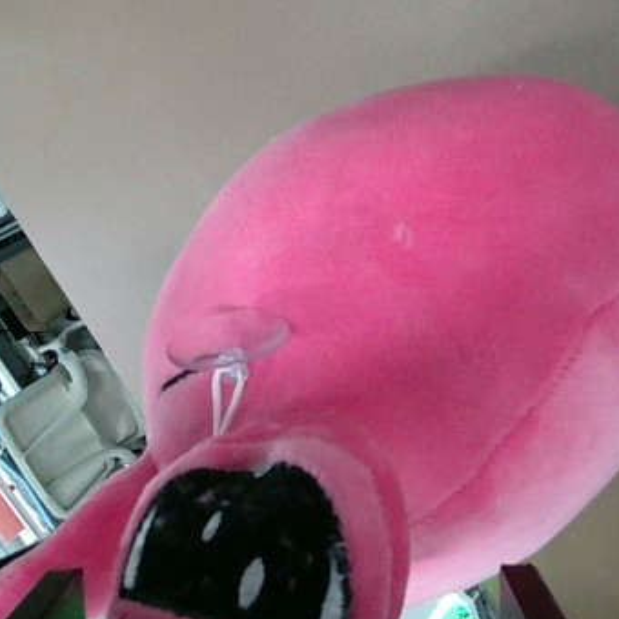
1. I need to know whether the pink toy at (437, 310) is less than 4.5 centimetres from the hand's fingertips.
no
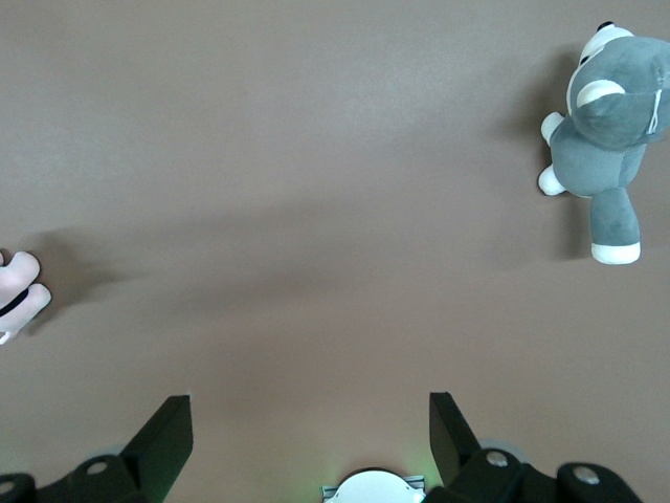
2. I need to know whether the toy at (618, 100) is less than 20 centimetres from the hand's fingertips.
no
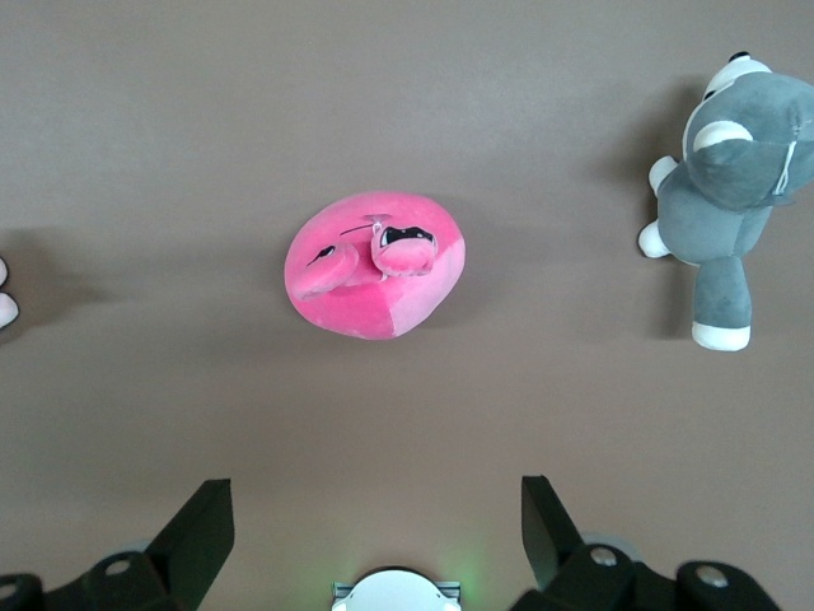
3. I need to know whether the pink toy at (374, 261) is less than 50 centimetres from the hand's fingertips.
yes
